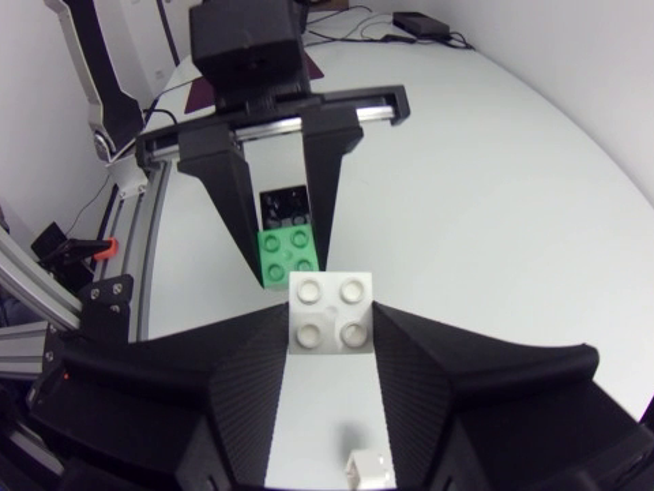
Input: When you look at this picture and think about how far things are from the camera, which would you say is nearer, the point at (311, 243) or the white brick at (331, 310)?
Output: white brick at (331, 310)
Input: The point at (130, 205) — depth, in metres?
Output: 0.401
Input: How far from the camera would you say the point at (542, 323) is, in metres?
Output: 0.278
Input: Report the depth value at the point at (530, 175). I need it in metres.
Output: 0.414
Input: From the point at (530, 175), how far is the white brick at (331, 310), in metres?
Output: 0.463
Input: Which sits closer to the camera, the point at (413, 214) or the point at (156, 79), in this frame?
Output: point at (413, 214)
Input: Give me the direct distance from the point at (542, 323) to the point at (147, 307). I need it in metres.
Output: 0.465
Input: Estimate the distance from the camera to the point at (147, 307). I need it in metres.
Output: 0.335
